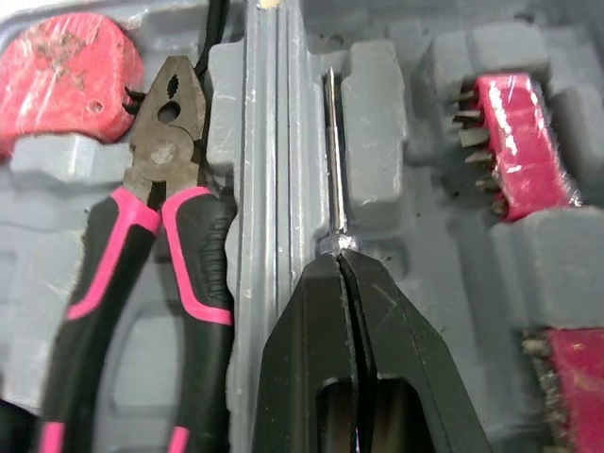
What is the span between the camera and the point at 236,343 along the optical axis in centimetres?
9.3

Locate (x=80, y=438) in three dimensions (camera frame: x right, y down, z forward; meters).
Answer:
(-0.059, 0.055, 0.097)

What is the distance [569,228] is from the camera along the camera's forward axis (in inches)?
3.57

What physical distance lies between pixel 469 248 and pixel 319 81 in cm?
7.1

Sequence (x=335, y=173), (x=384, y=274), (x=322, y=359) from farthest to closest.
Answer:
1. (x=335, y=173)
2. (x=384, y=274)
3. (x=322, y=359)

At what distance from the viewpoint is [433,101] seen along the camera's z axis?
11.7 centimetres

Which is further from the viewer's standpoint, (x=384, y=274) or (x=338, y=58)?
(x=338, y=58)

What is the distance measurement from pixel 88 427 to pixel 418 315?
93mm

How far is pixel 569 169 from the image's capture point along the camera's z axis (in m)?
0.104

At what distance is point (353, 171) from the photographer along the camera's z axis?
109 mm

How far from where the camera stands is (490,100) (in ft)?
0.355

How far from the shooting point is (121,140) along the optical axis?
13.6 centimetres

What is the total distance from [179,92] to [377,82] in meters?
0.065

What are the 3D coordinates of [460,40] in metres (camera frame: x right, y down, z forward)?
(0.049, -0.060, 0.118)

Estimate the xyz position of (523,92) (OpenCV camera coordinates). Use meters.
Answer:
(0.064, -0.040, 0.108)

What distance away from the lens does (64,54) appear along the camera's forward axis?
13.9cm

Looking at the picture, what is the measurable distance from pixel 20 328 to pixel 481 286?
13.5cm

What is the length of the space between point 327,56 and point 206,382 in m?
0.108

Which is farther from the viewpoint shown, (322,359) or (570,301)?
(570,301)

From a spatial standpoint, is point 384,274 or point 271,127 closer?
point 384,274

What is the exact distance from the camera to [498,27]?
0.118 metres

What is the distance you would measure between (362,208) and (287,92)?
44 mm

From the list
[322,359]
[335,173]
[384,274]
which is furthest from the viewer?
[335,173]
